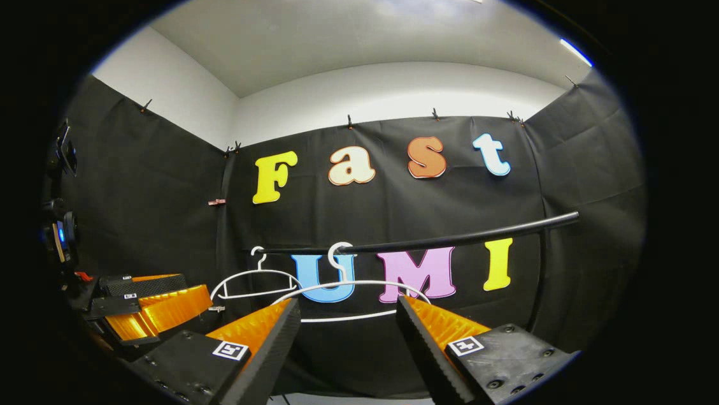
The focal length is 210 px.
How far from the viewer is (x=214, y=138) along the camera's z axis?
4.486 ft

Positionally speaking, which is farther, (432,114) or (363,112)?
(363,112)

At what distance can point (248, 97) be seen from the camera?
5.621 ft

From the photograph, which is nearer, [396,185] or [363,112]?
[396,185]

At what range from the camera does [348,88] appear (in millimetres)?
1513

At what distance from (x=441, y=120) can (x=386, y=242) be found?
79.9cm

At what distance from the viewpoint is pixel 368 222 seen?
0.893 m

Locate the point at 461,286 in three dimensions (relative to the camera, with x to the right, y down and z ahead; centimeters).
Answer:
(45.3, 40.6, 74.2)

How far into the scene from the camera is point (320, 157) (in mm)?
1013

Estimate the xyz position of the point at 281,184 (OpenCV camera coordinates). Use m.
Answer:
(-0.398, -0.106, 0.990)

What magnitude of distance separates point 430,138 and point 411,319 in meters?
1.033

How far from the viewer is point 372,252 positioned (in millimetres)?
349

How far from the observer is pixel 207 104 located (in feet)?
4.173

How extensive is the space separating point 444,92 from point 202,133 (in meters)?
2.048

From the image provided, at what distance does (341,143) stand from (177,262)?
1.100 metres

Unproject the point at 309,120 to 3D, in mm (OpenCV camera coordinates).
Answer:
(-383, -745, 1466)

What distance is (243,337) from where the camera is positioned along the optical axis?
0.243 ft

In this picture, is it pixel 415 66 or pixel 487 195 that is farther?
pixel 415 66

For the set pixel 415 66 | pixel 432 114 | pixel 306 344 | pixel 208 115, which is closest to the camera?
pixel 306 344

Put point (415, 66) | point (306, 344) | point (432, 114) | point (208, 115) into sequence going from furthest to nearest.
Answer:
point (415, 66)
point (208, 115)
point (432, 114)
point (306, 344)

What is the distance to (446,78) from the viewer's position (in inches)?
55.45

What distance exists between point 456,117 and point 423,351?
48.41 inches

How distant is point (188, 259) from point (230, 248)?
0.849 feet
